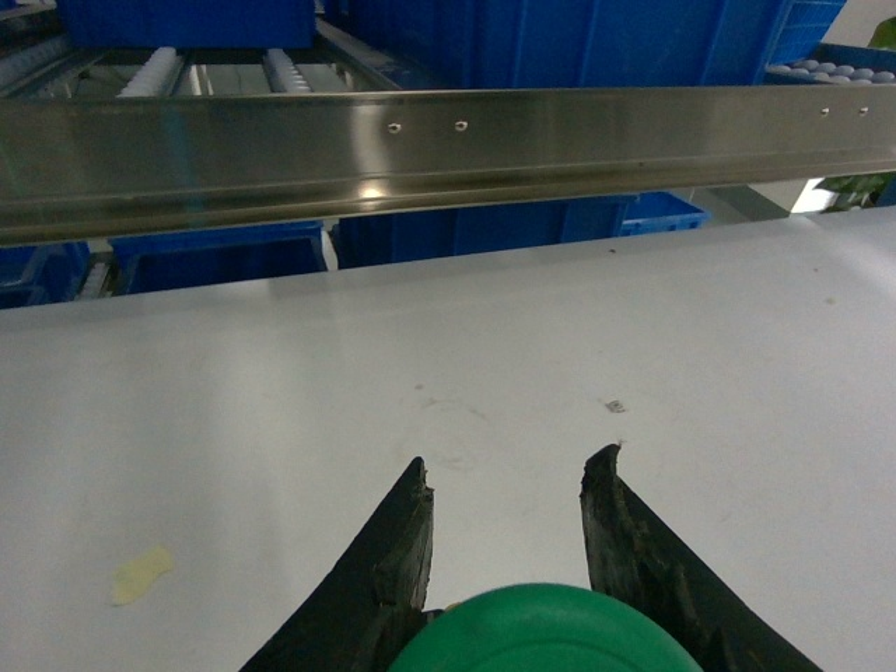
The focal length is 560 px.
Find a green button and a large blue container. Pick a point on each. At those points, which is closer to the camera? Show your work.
Green button: at (539, 626), depth: about 6.4 cm
Large blue container: at (175, 28), depth: about 79.0 cm
Comparison: 6.4 < 79.0
Answer: green button
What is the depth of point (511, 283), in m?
0.554
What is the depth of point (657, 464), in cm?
40.7
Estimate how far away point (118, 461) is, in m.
0.368
